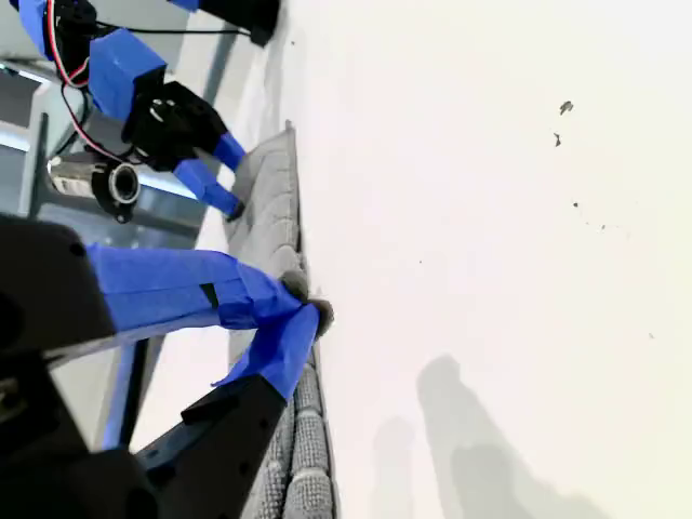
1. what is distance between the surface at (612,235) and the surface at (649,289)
It's about 0.6 in.
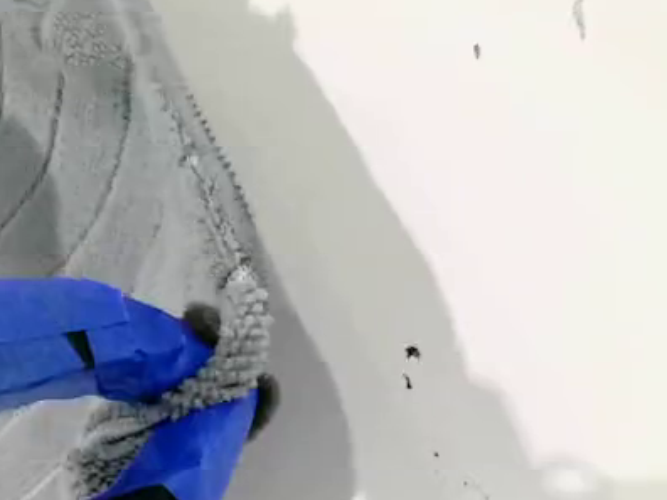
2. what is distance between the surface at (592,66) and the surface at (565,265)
It's about 1.8 in.
